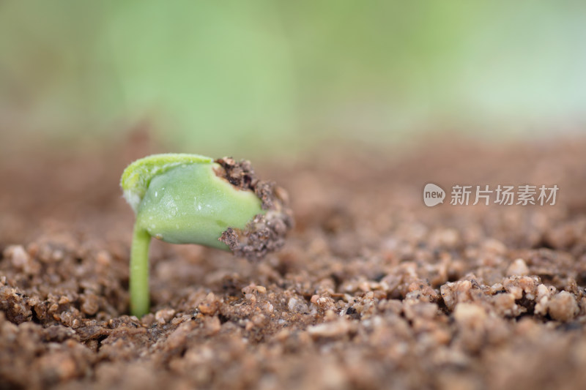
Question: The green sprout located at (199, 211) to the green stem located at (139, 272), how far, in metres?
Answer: 0.011

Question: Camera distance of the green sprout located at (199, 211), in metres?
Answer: 0.065

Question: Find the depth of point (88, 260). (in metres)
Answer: 0.077

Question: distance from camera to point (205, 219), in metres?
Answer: 0.065

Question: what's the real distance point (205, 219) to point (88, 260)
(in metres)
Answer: 0.020

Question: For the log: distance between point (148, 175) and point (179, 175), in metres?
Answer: 0.004

